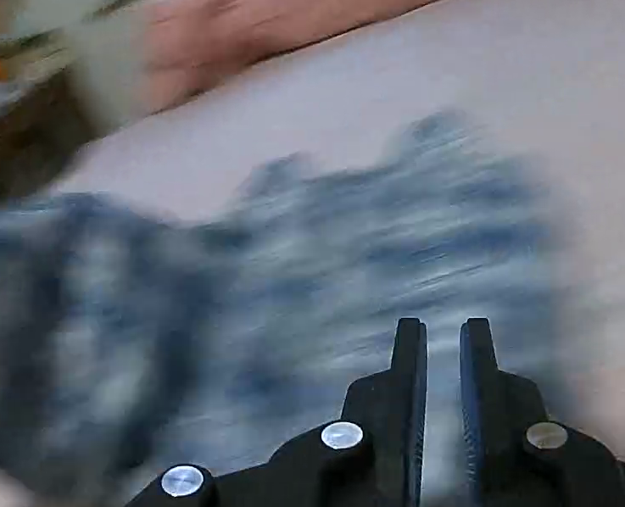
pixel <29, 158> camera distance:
1647 millimeters.
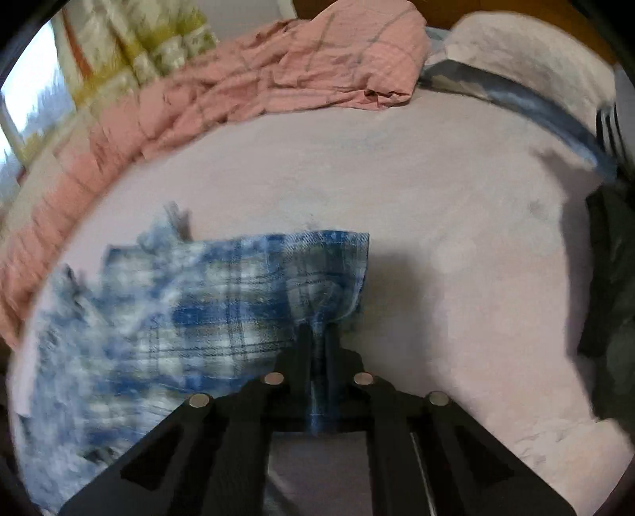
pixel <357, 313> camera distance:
127 millimeters.
